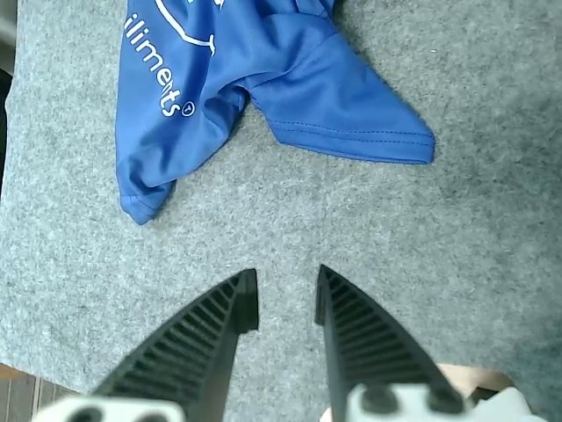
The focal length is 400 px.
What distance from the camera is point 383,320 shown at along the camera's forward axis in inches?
3.75

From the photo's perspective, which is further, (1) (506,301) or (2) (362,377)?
(1) (506,301)

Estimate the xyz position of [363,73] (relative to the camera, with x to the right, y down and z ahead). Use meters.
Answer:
(0.053, -0.088, 0.252)

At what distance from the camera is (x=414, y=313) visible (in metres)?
0.245

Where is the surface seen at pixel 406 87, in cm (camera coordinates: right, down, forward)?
(8.2, -8.1, 25.8)

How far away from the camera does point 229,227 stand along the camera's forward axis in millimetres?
307

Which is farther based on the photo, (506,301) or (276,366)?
(276,366)

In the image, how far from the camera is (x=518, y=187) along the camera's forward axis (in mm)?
229

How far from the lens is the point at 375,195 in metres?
0.262

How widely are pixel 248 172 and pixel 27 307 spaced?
27.7 centimetres

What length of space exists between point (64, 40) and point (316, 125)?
0.297 m

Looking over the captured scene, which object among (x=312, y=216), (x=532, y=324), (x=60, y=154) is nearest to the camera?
(x=532, y=324)

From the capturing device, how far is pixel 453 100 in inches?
9.69

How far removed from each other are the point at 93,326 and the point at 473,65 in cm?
36.4

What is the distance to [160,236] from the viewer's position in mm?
334

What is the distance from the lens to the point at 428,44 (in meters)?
0.254

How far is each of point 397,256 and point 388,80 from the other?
11.5cm

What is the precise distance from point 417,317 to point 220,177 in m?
0.174

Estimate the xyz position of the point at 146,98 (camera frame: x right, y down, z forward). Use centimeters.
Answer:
(-10.5, -9.0, 31.6)

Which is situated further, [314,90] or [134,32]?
[134,32]

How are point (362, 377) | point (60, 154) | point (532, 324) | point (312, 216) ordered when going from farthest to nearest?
point (60, 154) > point (312, 216) > point (532, 324) > point (362, 377)

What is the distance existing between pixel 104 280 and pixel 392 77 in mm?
291

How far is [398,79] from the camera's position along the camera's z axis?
26.0 cm
